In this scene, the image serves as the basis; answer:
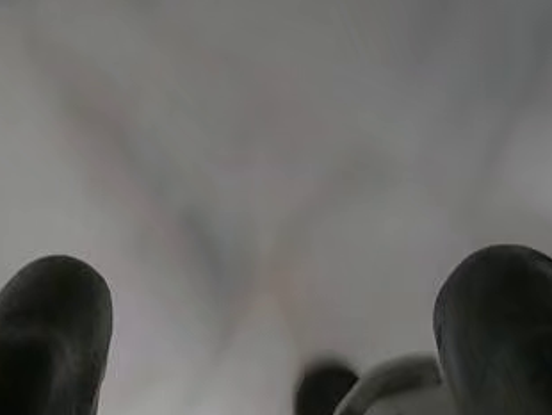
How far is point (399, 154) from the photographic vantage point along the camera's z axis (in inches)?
23.67

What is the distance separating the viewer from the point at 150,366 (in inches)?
23.69

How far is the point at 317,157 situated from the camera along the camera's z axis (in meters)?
0.601

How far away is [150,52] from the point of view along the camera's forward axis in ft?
1.963

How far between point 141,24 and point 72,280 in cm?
53.3

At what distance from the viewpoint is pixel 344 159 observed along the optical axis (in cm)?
60.1

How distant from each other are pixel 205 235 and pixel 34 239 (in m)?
0.145

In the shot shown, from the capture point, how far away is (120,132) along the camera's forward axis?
1.967 ft

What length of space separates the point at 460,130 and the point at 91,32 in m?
0.311

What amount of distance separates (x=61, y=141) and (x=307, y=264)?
0.229 meters

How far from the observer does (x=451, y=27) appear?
23.56 inches

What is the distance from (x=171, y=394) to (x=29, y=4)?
34.7 cm

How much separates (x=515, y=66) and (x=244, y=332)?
0.306 metres

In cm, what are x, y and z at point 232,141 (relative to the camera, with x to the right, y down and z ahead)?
(-3.7, -5.4, 60.0)

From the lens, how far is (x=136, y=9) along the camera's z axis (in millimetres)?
598

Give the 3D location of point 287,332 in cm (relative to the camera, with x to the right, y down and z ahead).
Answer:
(0.9, 10.5, 60.3)

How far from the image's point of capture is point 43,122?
0.600 metres

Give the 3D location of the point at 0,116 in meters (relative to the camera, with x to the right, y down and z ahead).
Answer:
(-0.232, -0.076, 0.600)
